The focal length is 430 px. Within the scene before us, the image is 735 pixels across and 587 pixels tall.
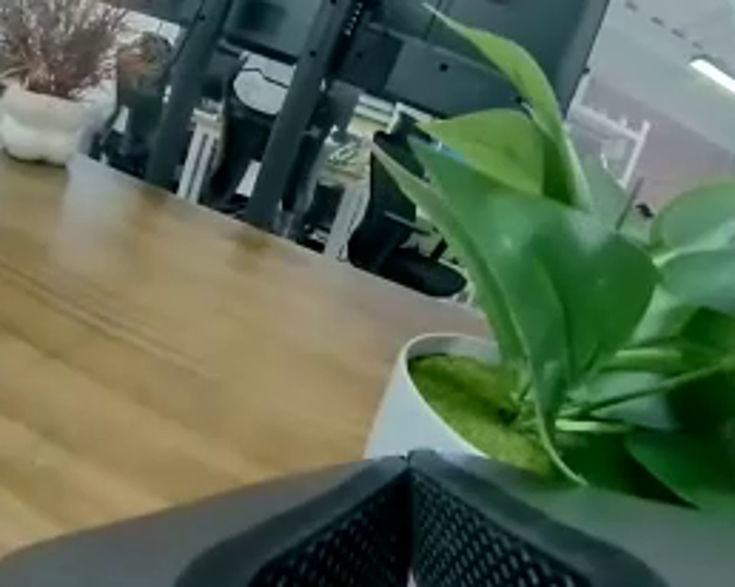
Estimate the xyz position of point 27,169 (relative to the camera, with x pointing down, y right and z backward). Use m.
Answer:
(-0.129, -0.381, -0.402)

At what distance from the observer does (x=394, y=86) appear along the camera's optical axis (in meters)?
0.714

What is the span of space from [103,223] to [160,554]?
374 millimetres

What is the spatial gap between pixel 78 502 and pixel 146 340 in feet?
0.389

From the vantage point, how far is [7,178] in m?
0.360

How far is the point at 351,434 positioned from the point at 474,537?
154mm

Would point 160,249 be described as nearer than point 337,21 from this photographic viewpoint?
Yes

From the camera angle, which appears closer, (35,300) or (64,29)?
(35,300)

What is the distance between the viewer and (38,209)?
332mm

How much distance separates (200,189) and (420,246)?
1091 mm

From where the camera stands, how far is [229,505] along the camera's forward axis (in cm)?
8.9

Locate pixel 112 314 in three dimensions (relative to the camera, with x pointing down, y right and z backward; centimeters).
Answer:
(1.5, -15.7, -24.7)

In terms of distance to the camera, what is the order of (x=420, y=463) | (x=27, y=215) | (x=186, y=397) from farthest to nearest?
1. (x=27, y=215)
2. (x=186, y=397)
3. (x=420, y=463)

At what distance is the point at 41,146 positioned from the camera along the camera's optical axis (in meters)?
0.431

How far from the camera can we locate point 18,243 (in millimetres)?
267

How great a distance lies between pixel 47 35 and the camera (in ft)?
1.240

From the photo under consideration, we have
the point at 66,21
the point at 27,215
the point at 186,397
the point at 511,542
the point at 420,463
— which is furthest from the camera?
the point at 66,21

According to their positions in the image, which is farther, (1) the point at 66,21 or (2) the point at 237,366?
(1) the point at 66,21

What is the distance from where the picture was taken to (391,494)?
4.02 inches

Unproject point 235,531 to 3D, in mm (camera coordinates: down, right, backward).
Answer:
(47, -26, -79)

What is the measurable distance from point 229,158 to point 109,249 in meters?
1.630

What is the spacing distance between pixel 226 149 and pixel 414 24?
1.302m

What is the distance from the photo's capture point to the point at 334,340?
33.3 cm
